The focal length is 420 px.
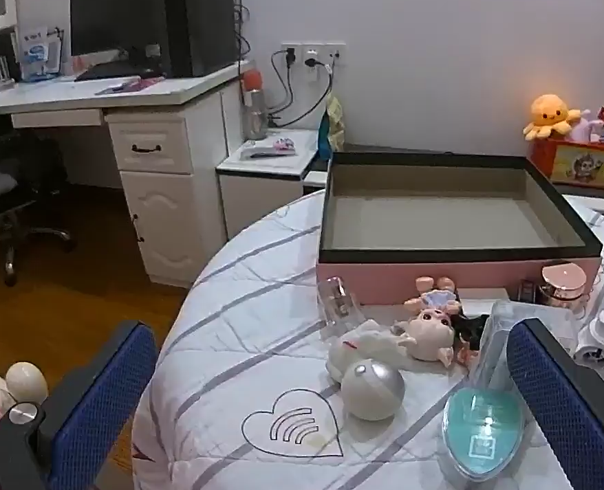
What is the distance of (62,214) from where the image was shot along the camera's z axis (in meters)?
2.022

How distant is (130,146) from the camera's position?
1244 mm

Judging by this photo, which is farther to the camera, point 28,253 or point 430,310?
point 28,253

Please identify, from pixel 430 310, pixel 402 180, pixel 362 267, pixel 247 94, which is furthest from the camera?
pixel 247 94

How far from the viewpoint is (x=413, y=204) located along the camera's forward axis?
0.535 m

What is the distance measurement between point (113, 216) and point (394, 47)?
1548mm

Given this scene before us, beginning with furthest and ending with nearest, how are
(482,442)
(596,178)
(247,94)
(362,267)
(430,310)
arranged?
(247,94)
(596,178)
(362,267)
(430,310)
(482,442)

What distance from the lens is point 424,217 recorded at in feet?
1.666

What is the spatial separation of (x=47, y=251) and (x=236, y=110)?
114.1 cm

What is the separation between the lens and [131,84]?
1.286 m

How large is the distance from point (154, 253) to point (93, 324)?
35.0cm

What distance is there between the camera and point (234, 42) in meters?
1.425

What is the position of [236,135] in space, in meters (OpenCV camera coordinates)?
(-0.243, -0.398, 1.502)

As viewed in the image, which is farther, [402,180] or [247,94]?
[247,94]

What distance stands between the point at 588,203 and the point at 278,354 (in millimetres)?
1236

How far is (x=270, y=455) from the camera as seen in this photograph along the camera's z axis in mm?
261

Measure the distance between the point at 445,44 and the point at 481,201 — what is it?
104.2 cm

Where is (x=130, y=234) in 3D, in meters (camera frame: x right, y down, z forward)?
(-0.802, -0.038, 1.872)

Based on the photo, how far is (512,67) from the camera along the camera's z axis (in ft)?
4.202

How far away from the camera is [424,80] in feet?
4.610

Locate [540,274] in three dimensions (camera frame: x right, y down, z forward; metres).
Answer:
(0.222, 0.033, 0.354)

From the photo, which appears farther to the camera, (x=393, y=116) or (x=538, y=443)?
(x=393, y=116)

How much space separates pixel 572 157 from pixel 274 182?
1007mm
